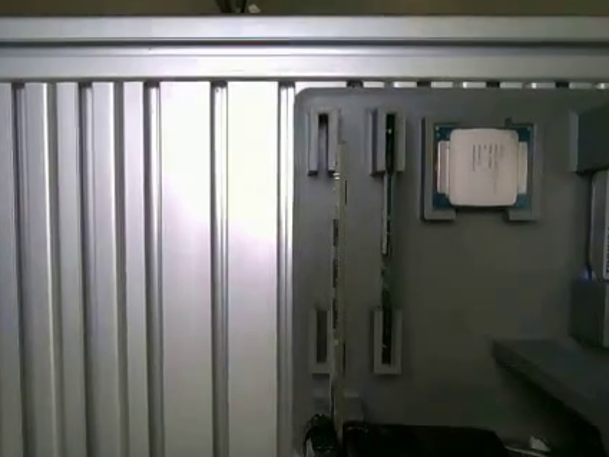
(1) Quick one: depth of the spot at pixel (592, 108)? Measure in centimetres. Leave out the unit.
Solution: 32.6
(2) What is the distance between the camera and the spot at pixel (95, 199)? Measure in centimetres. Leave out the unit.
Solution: 33.2
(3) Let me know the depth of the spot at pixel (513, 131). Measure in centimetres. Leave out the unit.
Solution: 31.3
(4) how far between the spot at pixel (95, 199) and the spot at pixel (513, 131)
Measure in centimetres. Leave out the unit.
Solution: 24.1
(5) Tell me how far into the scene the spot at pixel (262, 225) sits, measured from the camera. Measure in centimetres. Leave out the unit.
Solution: 33.4
